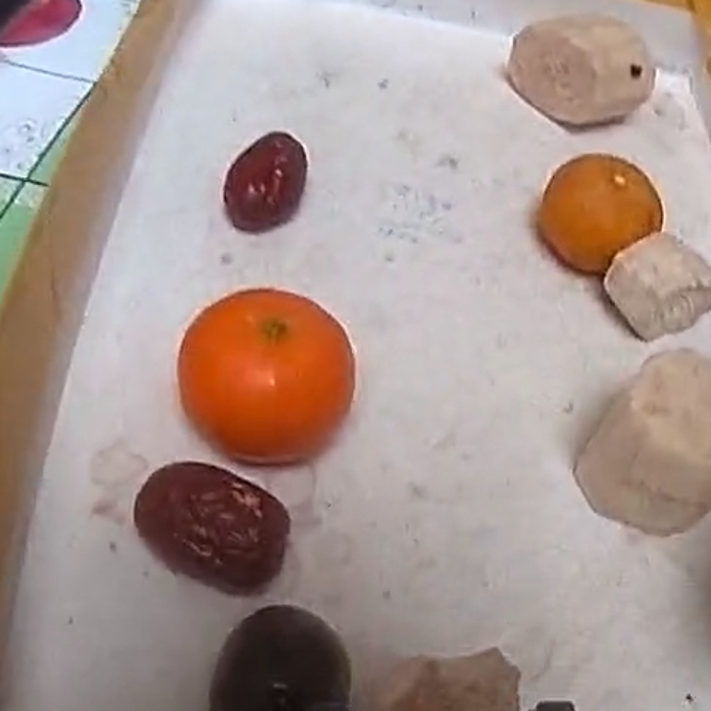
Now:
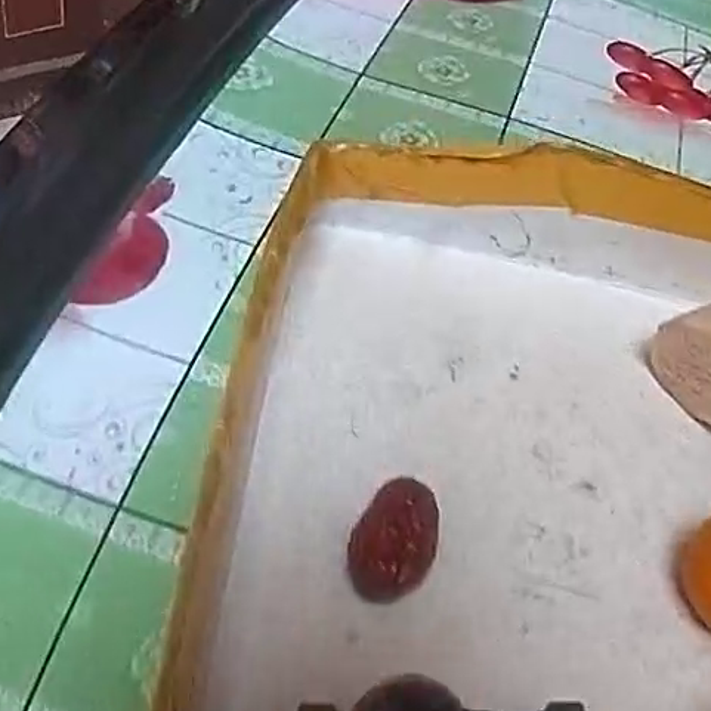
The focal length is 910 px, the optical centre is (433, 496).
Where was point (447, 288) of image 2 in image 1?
[325, 28]
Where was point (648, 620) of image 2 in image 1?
[509, 260]
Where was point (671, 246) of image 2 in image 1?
out of view
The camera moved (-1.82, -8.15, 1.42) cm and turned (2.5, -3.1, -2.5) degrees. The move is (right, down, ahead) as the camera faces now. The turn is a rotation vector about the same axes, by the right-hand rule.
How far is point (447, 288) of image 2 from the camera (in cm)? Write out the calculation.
In image 1: (325, 28)
Lens distortion: too large to triangulate
Estimated depth: about 26.0 cm
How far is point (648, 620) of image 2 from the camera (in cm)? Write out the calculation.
In image 1: (509, 260)
Lens distortion: small
Corrected for the turn = (509, 260) rotated by (-2.5, 3.1, 2.5) degrees = (567, 305)
Parallax in y = 305 - 620 = -315 px
Pixels from centre = 305 - 496 = -191 px
Depth = (focal length * move down - pixels from centre * move ahead) / parallax = (910 * (-8.15) - (-191) * 1.42) / (-315) = (-7416.5 - (-271.22)) / (-315) = -7145.28 / (-315) = 22.7 cm
